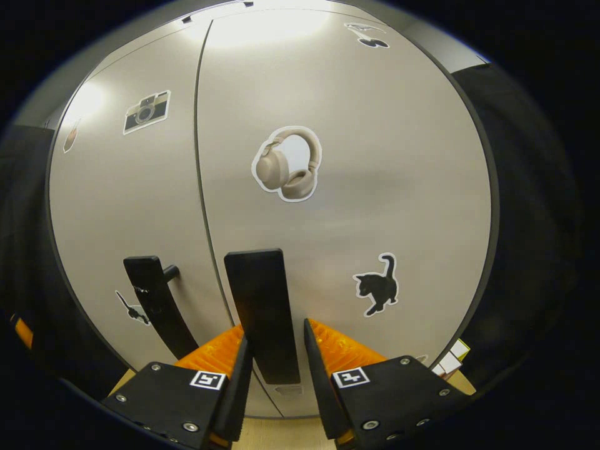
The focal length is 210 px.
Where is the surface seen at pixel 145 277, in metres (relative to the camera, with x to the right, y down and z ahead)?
(-0.090, 0.035, 0.088)

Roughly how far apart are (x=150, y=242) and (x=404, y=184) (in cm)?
19.6

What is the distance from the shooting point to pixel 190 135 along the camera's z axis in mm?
114

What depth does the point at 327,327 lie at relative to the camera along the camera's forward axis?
125mm

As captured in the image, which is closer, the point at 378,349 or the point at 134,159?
the point at 134,159

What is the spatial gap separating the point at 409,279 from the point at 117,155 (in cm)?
27.5

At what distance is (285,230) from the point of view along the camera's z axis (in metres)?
0.131

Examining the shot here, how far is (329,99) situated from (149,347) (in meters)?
0.330

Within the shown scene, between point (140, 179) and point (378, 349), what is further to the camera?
point (378, 349)

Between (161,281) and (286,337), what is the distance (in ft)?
0.284

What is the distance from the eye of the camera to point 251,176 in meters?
0.123

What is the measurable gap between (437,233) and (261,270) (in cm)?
14.1

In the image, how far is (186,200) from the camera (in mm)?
121

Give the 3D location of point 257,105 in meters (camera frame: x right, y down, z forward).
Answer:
(-0.027, -0.096, 0.116)

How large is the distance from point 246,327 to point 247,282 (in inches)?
1.44

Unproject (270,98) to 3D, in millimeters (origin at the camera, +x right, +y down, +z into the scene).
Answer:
(-17, -103, 115)

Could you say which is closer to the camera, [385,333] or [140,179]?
[140,179]

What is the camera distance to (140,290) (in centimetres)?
8.8

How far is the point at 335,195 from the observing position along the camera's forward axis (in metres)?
0.129

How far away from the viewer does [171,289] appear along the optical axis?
13.0cm

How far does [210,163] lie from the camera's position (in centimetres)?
11.9
